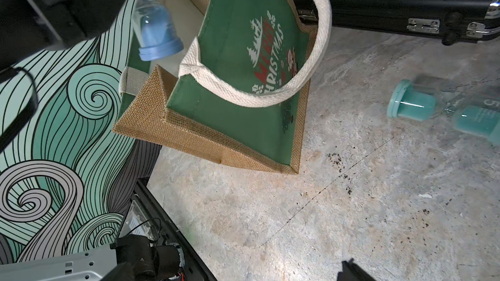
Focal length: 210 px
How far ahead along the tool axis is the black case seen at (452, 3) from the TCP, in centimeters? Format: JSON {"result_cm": 20.3}
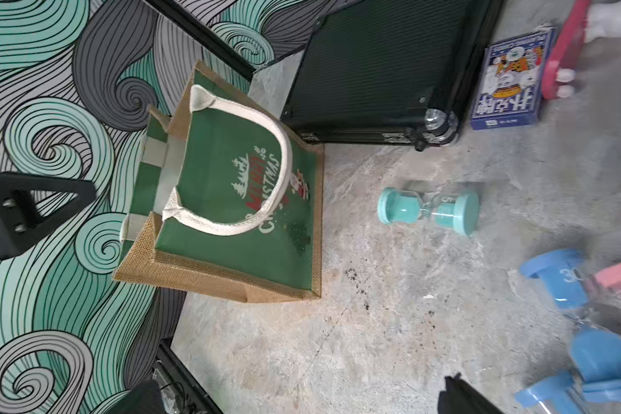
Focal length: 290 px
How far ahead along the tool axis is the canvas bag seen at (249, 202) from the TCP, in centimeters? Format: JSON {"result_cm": 28.3}
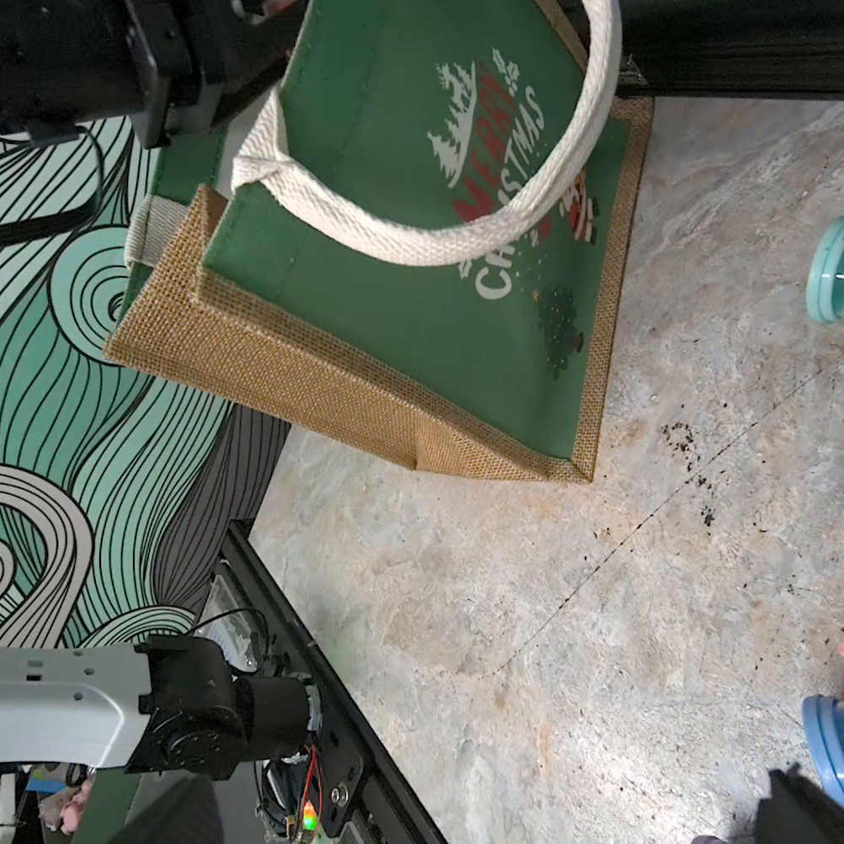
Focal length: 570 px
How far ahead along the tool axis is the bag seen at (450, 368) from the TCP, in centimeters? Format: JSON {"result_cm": 22.3}
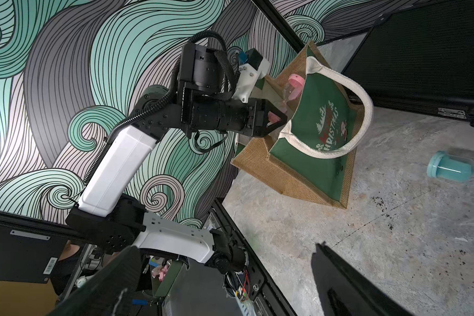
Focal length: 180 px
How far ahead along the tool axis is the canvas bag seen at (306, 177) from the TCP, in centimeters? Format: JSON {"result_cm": 23.2}
